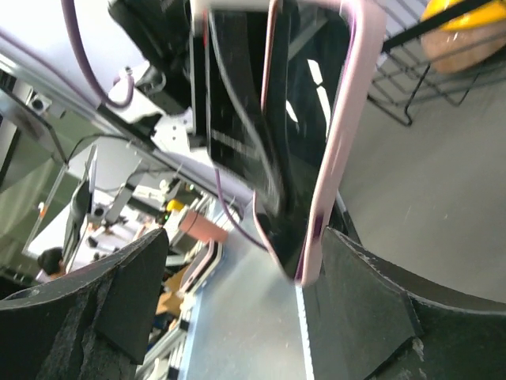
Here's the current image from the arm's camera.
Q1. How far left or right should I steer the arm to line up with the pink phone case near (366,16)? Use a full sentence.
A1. The horizontal offset in the image from the tool tip to the pink phone case near (366,16) is 42 mm to the right.

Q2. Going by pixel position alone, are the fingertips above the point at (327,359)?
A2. Yes.

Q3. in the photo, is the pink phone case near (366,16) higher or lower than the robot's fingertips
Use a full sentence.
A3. In the photo, the pink phone case near (366,16) appears higher than the robot's fingertips.

